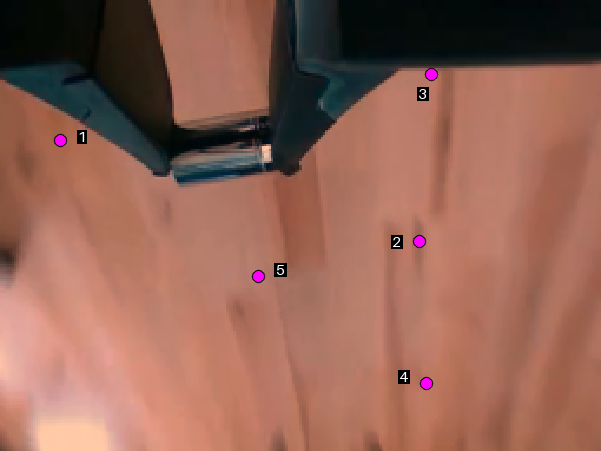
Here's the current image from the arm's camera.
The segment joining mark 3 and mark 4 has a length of 28.7 cm.
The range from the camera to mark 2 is 31.2 cm.
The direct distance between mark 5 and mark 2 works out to 12.6 cm.
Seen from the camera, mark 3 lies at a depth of 24.8 cm.
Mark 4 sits 40.0 cm from the camera.
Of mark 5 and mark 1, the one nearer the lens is mark 1.
